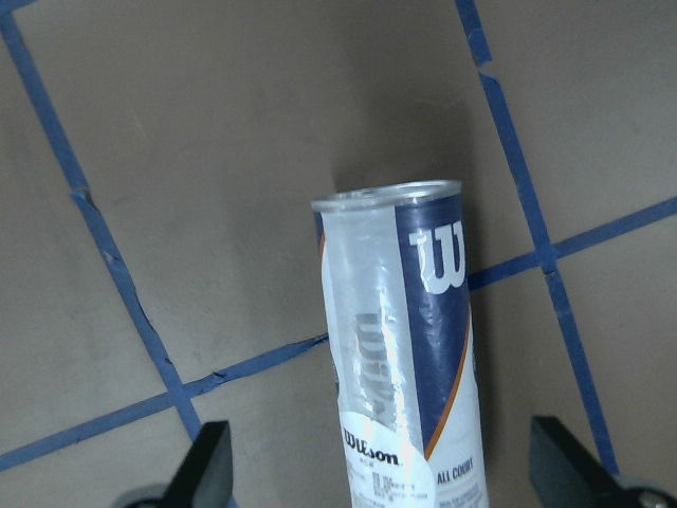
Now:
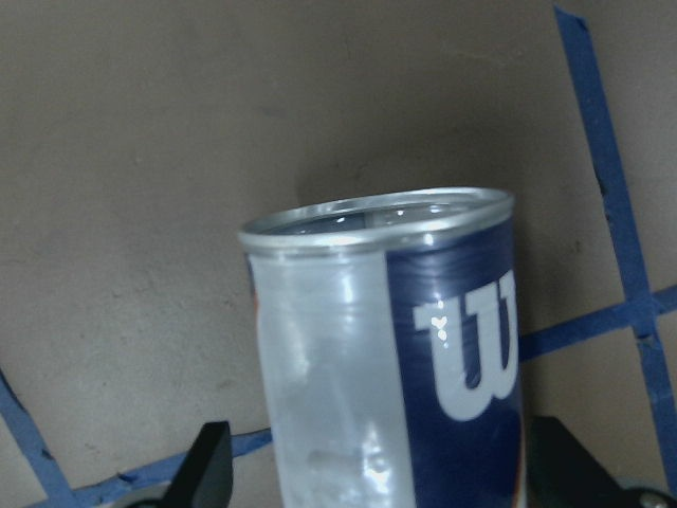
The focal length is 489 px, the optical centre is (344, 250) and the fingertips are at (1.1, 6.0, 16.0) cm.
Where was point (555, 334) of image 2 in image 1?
[494, 272]
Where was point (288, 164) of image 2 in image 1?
[322, 171]
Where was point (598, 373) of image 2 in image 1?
[522, 297]
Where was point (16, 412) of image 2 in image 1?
[149, 332]
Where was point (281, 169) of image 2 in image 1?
[318, 174]
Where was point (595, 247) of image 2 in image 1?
[513, 216]
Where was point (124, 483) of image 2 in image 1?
[218, 378]
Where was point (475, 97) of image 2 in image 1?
[434, 127]
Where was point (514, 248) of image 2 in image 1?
[462, 211]
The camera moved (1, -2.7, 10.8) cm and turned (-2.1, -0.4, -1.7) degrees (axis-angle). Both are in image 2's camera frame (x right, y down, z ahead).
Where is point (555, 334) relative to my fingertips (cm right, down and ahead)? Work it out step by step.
In image 1: (494, 272)
Lens distortion: small
Without the rotation = (494, 272) rotated by (2.1, 0.4, 1.7) degrees = (497, 259)
Disparity in y = 259 − 334 = -75 px
Pixels from centre = 259 − 250 = 9 px
Depth = (focal length × move down − pixels from centre × move ahead) ÷ disparity = (489 × (-2.7) − 9 × 10.8) ÷ (-75) = (-1320.3 − 97.2) ÷ (-75) = -1417.5 ÷ (-75) = 18.9 cm
Right of the camera = (x − centre x) × depth ÷ focal length = (555 − 344) × 18.9 ÷ 489 = 8.2 cm
Down from the camera = (y − centre y) × depth ÷ focal length = (334 − 250) × 18.9 ÷ 489 = 3.2 cm
Offset = (right, down, depth) − fingertips = (8.2, 3.2, 18.9) − (1.1, 6.0, 16.0) = (7.1, -2.8, 2.9) cm
Between the fingers? no
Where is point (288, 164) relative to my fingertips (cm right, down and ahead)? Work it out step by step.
In image 1: (322, 171)
Lens distortion: small
Without the rotation = (322, 171) rotated by (2.1, 0.4, 1.7) degrees = (328, 152)
Disparity in x = 328 − 288 = 40 px
Pixels from centre = 328 − 344 = -16 px
Depth = (focal length × move right − pixels from centre × move ahead) ÷ disparity = (489 × 1 − (-16) × 10.8) ÷ 40 = (489 − (-172.8)) ÷ 40 = 661.8 ÷ 40 = 16.5 cm
Right of the camera = (x − centre x) × depth ÷ focal length = (288 − 344) × 16.5 ÷ 489 = -1.9 cm
Down from the camera = (y − centre y) × depth ÷ focal length = (164 − 250) × 16.5 ÷ 489 = -2.9 cm
Offset = (right, down, depth) − fingertips = (-1.9, -2.9, 16.5) − (1.1, 6.0, 16.0) = (-3.0, -8.9, 0.5) cm
Between the fingers? no
